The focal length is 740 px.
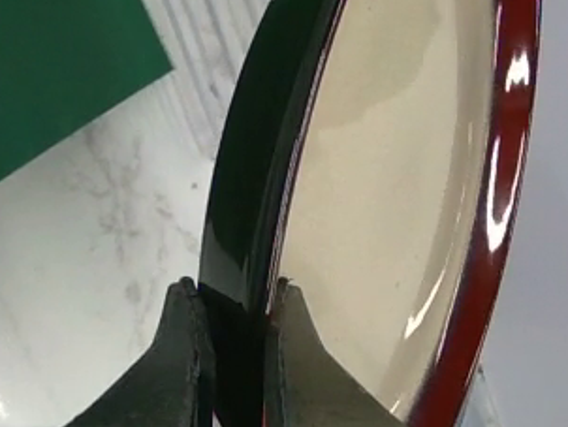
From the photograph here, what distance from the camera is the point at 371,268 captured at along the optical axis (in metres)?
0.22

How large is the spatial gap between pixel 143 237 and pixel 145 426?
1.161 ft

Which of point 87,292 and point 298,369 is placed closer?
point 298,369

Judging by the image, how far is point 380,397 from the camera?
0.24 m

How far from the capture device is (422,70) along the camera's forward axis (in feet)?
0.72

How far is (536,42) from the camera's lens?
26.1cm

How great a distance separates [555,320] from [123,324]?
629 millimetres

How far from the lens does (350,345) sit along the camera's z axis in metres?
0.22

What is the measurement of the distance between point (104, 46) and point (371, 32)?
237mm

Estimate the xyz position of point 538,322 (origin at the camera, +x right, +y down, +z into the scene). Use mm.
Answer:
(301, 129, 884)

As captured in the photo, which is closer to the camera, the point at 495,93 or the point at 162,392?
the point at 162,392

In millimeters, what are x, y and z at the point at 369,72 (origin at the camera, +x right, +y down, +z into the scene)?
(22, -36, 188)

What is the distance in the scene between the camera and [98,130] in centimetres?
41.0

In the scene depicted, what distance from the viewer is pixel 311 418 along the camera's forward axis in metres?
0.08

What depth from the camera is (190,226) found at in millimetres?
468

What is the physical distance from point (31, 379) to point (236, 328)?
255mm

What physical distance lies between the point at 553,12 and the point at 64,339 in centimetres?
60.0

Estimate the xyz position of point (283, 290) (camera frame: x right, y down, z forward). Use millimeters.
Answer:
(0, 14, 135)

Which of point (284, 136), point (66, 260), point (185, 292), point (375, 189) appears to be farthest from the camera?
point (66, 260)

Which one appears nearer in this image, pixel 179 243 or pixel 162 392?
pixel 162 392

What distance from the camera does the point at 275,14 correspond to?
0.410 feet

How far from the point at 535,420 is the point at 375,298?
802 mm

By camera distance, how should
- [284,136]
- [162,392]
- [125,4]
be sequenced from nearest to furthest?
[162,392]
[284,136]
[125,4]
